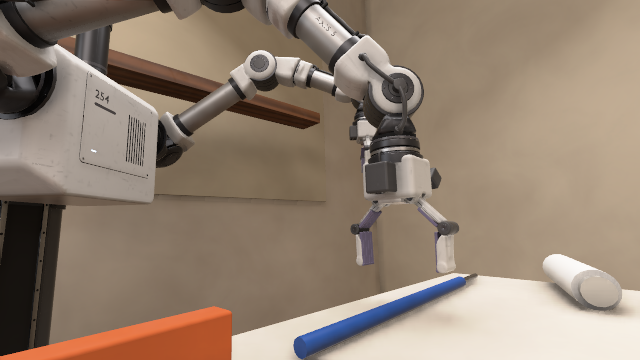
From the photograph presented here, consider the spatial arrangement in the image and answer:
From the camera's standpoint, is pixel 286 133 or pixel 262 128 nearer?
pixel 262 128

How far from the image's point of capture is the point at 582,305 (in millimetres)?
356

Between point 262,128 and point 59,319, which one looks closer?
point 59,319

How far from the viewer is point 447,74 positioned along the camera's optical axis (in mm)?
1856

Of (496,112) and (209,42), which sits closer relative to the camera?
(209,42)

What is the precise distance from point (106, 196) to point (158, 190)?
2.158 feet

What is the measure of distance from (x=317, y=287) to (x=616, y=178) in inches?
57.69

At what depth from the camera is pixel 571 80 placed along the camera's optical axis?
1.409 meters

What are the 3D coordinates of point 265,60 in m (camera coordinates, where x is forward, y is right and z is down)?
(0.869, -0.156, -0.342)

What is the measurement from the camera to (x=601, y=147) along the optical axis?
1.314 m

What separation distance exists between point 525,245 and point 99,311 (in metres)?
1.827

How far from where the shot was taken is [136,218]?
116.1 cm

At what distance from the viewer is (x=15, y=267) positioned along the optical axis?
0.605 m

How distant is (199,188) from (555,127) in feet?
5.469

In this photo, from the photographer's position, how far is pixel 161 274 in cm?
119.4

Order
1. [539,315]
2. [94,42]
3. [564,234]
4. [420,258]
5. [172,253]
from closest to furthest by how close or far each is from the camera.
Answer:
[539,315], [94,42], [172,253], [564,234], [420,258]

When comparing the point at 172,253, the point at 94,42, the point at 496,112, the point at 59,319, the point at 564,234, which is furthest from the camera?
the point at 496,112

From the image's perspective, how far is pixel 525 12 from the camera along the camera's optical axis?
1570mm

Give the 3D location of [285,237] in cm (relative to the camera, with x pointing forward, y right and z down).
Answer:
(161.4, -18.3, 30.5)

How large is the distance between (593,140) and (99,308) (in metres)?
2.077

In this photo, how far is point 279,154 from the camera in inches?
64.46

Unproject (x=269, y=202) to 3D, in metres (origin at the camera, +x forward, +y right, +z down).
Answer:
(1.574, -0.261, 0.116)

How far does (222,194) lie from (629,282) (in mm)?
1731
